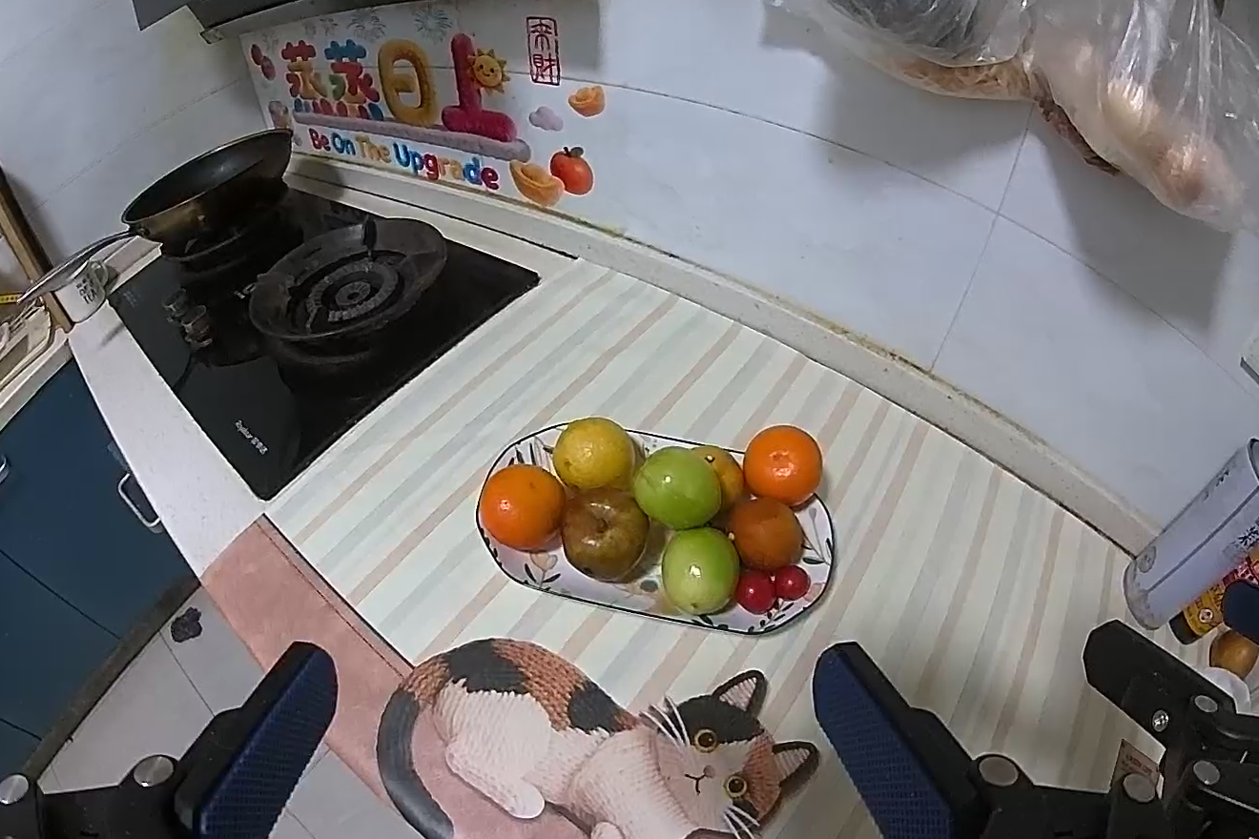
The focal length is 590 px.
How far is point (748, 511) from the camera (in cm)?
40.8
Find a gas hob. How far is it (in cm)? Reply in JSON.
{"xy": [340, 324], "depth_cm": 61.1}
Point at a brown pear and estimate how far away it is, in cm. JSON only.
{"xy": [607, 531], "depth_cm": 39.5}
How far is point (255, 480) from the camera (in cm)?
51.4
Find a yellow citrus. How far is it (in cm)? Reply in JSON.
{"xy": [594, 453], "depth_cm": 43.5}
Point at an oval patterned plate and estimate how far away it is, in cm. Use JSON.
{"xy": [823, 545], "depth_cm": 42.0}
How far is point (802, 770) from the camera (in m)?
0.345
